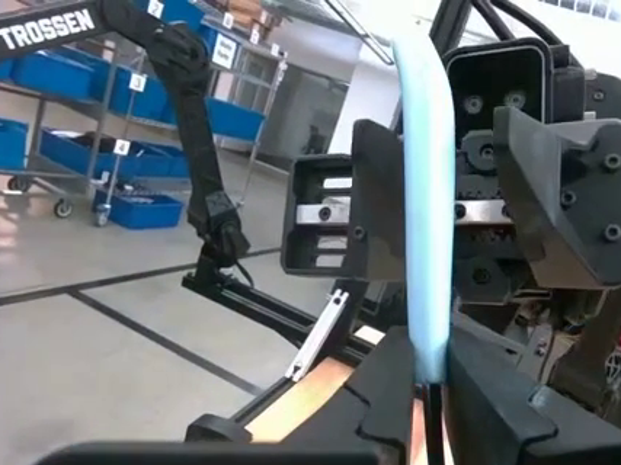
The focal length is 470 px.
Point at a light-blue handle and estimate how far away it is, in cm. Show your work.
Location: (425, 85)
Endpoints: (404, 207), (452, 205)
Size in pixels = sqrt((452 - 404)^2 + (207 - 205)^2) = 48 px
Real size: about 1.0 cm
Distance = focal length * real size / size in pixels = 470 * 1.0 / 48 = 9.8 cm
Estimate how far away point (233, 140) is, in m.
4.40
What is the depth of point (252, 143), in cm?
450.7
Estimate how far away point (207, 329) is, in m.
2.37
